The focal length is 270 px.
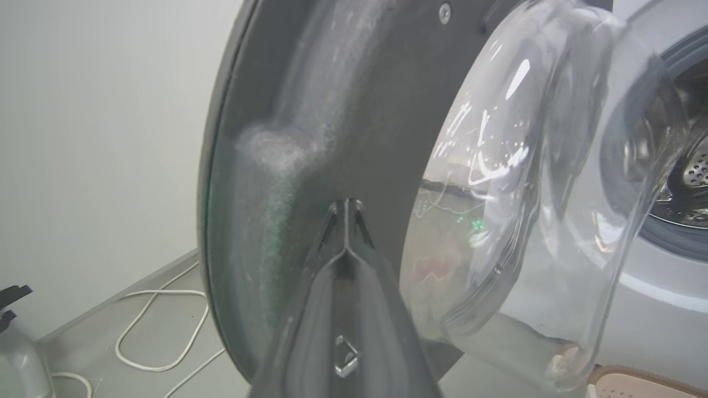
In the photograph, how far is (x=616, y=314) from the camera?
1.488ft

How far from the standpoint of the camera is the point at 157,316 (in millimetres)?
737

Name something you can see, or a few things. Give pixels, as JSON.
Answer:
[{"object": "white cable", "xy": [164, 368]}]

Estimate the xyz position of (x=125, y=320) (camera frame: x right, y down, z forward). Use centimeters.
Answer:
(-62.8, 36.3, 73.2)

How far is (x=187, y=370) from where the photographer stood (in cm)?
60.5

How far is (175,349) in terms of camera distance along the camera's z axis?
2.138 feet

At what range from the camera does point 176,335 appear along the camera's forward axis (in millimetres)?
682

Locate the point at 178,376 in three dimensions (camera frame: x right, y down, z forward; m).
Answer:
(-0.388, 0.419, 0.593)

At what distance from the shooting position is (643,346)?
0.446 meters

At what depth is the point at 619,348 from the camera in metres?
0.473

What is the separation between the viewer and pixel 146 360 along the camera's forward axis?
63.1 centimetres
